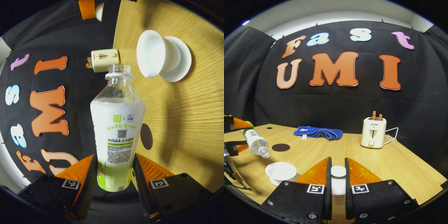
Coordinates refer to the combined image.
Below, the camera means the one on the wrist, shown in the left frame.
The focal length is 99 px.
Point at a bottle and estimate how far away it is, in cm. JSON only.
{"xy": [117, 130], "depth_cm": 8.5}
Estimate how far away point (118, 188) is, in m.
0.111
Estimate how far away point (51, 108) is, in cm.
59.3
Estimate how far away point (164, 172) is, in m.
0.079
